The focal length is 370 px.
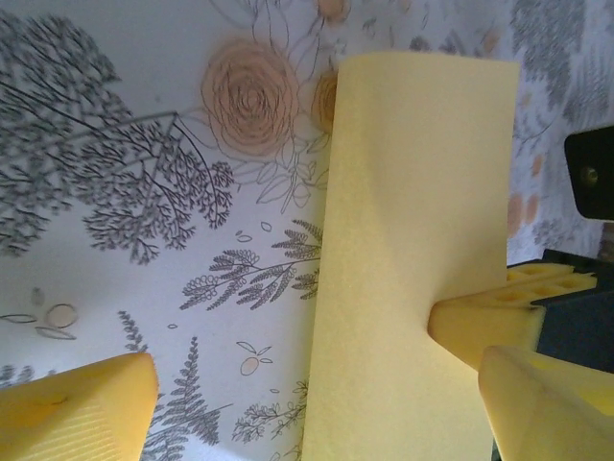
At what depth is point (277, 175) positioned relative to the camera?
145mm

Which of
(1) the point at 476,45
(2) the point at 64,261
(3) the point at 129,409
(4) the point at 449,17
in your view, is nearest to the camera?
(3) the point at 129,409

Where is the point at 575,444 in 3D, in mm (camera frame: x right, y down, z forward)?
(43, 35, 60)

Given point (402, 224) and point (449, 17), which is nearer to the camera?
point (402, 224)

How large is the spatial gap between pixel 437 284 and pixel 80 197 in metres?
0.13

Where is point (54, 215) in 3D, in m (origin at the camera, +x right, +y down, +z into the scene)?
(-0.069, -0.004, 0.100)

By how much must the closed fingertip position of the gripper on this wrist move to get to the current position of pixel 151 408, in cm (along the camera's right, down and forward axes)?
(-4.1, 1.0, -0.2)

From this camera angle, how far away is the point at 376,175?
13.9 centimetres

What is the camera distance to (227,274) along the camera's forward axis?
0.455ft

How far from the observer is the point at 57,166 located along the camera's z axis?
0.10 m

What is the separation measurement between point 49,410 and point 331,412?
12.2 cm

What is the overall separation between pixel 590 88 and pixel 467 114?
35.5 centimetres

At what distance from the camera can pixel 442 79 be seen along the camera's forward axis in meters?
0.14

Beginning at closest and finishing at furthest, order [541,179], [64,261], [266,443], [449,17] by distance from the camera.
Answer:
[64,261] < [266,443] < [449,17] < [541,179]

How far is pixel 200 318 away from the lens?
0.14 m

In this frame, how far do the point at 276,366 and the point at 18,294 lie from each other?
100 mm

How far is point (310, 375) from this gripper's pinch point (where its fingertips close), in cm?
8.6

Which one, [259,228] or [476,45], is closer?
[259,228]

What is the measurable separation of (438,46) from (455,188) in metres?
0.10

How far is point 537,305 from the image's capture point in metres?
0.13

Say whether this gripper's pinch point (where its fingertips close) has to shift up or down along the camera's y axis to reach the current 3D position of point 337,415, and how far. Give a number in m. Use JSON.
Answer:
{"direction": "down", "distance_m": 0.047}

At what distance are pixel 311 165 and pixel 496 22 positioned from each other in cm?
17.6

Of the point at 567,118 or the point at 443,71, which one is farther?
the point at 567,118

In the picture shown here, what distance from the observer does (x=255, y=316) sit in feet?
0.50

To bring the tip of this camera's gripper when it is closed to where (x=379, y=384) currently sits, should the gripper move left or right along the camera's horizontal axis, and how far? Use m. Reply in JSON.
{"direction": "right", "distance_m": 0.027}

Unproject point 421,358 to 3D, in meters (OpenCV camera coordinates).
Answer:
(0.046, 0.053, 0.154)

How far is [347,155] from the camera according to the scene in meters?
0.14
